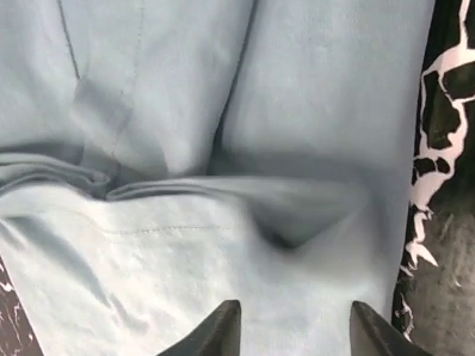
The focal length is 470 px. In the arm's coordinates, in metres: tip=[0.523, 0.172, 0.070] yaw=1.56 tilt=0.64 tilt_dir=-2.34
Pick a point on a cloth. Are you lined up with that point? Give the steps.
Cloth: pixel (197, 116)
Where the gripper would land, going straight down: (338, 264)
Gap right in the picture ~ -0.068 m
Gap up in the picture ~ 0.047 m
Picture right, in the arm's axes = (cos(yaw), sin(yaw)) = (cos(1.56), sin(1.56)) = (0.011, 1.000)
Picture up, in the arm's axes = (-sin(yaw), cos(yaw)) = (-1.000, 0.011)
Move = gap right * picture right + gap up * picture up = -0.068 * (0.011, 1.000) + 0.047 * (-1.000, 0.011) = (-0.048, -0.067) m
Target = tip + move = (0.523, 0.172) + (-0.048, -0.067) = (0.475, 0.105) m
Length of the move = sqrt((-0.048)**2 + (-0.067)**2) = 0.082 m
Lined up (within 0.02 m)? 0.082 >= 0.02, so no
